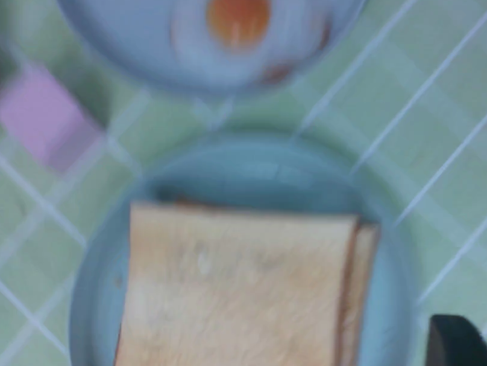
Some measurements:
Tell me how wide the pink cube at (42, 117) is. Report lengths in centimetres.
Around 3.3 centimetres across.
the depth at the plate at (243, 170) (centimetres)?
About 30.0 centimetres.
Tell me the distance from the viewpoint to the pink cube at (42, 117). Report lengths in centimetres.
About 26.8 centimetres.
